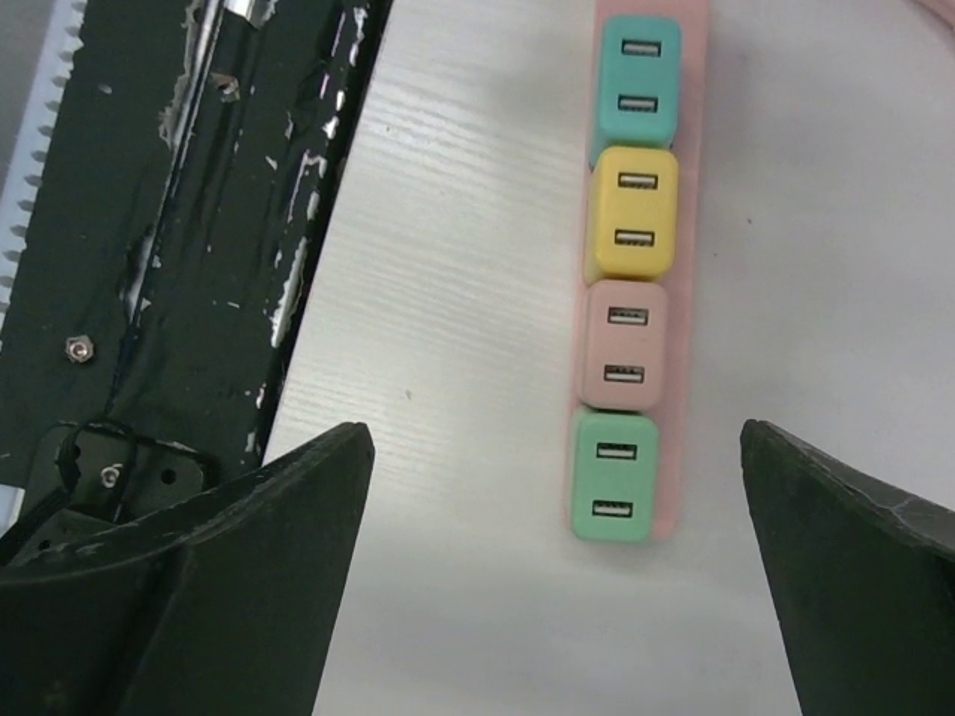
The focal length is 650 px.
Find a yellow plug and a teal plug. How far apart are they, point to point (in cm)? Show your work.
Yellow plug: pixel (630, 252), depth ≈ 20.0 cm
Teal plug: pixel (617, 436), depth ≈ 19.9 cm
Offset in the image plane ≈ 5.7 cm
Depth offset = 20.0 − 19.9 = 0.1 cm
Total distance = √(offset in the image plane² + depth offset²) = √(5.7² + 0.1²) = 5.7 cm
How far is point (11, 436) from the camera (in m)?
0.26
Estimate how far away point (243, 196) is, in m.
0.27
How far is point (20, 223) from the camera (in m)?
0.27
